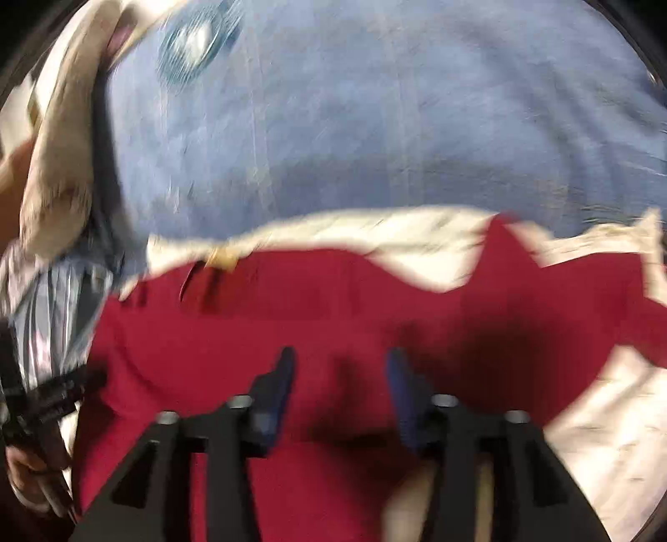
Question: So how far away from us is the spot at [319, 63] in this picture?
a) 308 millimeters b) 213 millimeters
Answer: b)

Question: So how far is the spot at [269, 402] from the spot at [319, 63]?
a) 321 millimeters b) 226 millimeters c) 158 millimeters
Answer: a)

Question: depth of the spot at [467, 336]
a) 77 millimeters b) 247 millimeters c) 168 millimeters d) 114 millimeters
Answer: c)

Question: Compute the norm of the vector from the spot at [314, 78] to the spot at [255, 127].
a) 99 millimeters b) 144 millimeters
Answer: a)

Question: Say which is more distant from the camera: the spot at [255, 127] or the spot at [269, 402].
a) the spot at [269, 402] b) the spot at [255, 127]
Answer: b)

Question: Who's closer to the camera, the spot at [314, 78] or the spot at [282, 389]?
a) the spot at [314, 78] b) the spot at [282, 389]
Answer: b)

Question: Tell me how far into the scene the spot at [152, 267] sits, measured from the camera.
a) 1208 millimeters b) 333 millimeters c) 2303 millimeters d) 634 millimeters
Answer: b)

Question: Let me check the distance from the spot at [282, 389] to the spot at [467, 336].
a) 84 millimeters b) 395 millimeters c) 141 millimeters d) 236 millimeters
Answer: c)

